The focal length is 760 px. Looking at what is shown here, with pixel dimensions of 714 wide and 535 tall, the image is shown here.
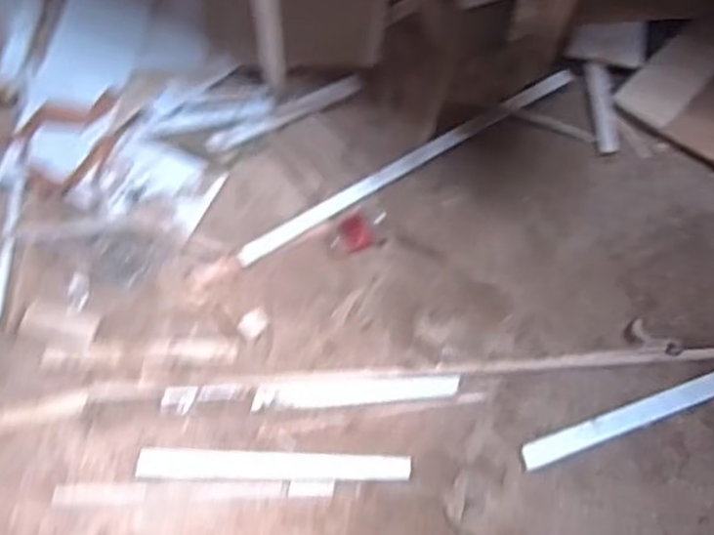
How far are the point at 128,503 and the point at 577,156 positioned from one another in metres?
1.18

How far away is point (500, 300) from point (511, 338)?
8.7 centimetres

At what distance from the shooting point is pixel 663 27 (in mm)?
1703

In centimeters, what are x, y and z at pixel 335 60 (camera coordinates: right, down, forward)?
(-4.8, -46.5, 171.2)

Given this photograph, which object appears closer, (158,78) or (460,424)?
(460,424)

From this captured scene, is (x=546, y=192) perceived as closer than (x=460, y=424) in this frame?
No

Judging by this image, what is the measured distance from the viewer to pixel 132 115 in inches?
67.82

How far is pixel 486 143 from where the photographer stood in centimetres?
173.3

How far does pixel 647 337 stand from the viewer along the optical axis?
1.53 m

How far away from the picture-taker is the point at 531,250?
5.368 feet

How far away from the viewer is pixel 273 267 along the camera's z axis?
1601mm

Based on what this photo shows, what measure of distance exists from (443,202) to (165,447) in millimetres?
770

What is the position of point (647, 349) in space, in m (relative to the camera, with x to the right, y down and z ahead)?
(0.579, 0.163, 1.526)

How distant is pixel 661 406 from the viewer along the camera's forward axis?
1483mm

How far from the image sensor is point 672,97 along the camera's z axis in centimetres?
170.8

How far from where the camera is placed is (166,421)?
4.816ft

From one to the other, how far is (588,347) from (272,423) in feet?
2.12

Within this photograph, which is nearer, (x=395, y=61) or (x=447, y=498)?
(x=447, y=498)

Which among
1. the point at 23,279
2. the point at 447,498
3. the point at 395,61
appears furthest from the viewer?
the point at 395,61

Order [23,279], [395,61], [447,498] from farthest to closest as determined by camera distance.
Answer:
[395,61], [23,279], [447,498]

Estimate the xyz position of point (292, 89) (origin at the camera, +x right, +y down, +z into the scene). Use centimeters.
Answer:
(-14.2, -39.3, 168.7)

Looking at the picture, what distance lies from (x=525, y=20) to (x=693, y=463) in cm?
99.0

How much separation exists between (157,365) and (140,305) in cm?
14.2
